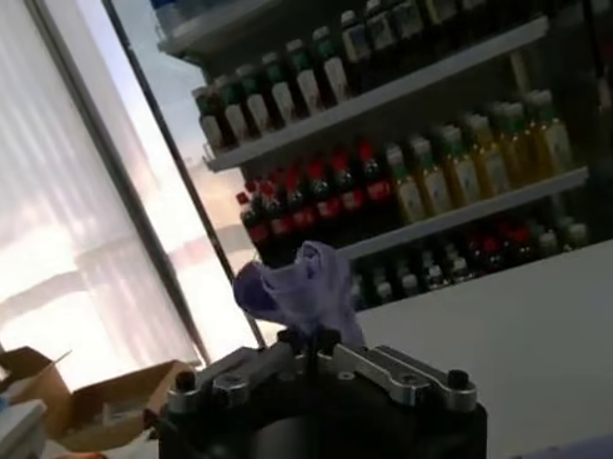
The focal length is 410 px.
**Need depth of the spot at (549, 228) from the camera. Report lengths in m. Round it. Digits only.**
1.2

**What is the direct line distance between the spot at (106, 371) and the spot at (549, 228), in m? Round it. Digits only.**
2.2

**the depth at the spot at (583, 33), in m? Round it. Digits only.**
0.9

**Need the farther of the spot at (408, 314) and the spot at (106, 371) from the camera.**
spot at (106, 371)

